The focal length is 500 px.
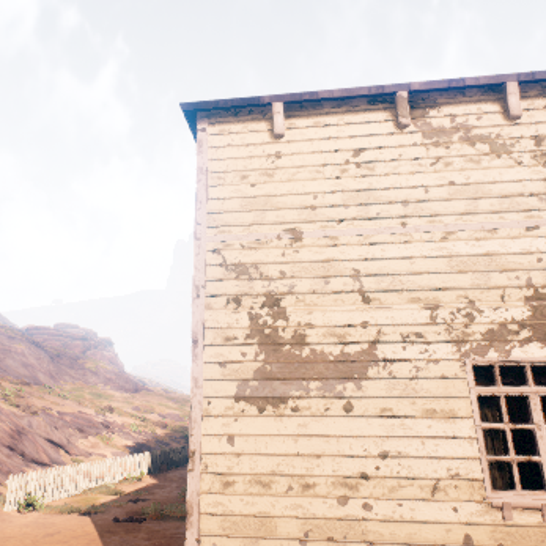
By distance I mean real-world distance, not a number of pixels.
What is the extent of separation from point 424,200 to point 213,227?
9.52 feet

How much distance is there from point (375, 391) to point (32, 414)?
83.6 ft

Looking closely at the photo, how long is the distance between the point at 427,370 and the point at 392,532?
1.80 m

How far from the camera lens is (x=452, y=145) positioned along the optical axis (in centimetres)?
716

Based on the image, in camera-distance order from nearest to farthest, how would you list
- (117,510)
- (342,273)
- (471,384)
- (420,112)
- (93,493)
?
1. (471,384)
2. (342,273)
3. (420,112)
4. (117,510)
5. (93,493)

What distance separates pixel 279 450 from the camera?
6294 mm

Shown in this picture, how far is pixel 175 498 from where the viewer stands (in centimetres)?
1831

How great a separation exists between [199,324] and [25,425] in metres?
22.6

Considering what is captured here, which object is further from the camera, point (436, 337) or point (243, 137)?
point (243, 137)

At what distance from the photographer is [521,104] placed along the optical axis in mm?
7239

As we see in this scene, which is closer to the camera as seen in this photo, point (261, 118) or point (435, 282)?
point (435, 282)

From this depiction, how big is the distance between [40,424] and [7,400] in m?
3.33

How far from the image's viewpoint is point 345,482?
6185 millimetres

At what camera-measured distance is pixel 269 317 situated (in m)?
6.70

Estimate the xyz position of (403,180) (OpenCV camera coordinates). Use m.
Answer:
(1.78, -1.32, 7.07)

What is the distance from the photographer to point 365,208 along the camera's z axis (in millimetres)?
7006

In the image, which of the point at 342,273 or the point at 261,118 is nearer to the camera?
the point at 342,273

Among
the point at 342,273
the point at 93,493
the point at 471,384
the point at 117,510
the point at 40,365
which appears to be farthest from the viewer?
the point at 40,365

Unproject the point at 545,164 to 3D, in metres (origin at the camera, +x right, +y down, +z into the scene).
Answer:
(3.59, -1.49, 6.99)

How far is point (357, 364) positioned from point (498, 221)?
2619 millimetres

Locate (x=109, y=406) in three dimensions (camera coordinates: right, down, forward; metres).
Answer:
(-12.28, 9.76, 37.65)

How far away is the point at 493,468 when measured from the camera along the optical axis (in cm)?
629

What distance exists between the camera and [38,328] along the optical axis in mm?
63905
